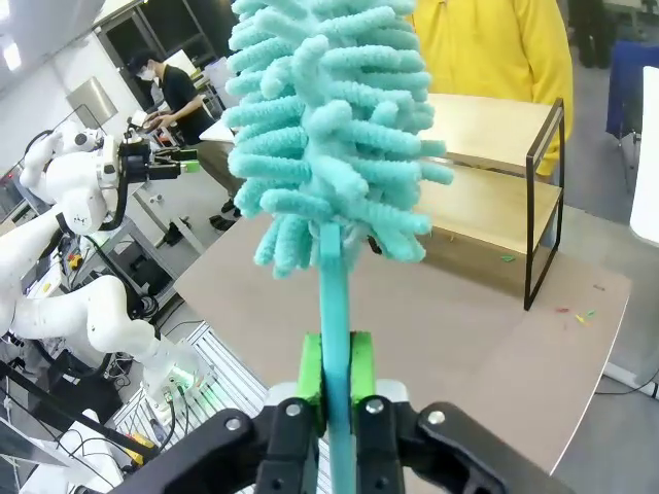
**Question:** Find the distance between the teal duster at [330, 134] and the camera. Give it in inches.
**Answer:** roughly 3.9 inches

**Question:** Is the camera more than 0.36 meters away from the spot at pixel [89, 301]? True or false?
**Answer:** true

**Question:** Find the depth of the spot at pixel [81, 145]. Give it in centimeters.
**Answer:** roughly 159.4 centimeters

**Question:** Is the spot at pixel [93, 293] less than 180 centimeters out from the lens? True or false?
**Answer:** true

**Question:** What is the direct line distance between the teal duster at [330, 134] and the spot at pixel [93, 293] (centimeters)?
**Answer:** roughly 99.5 centimeters

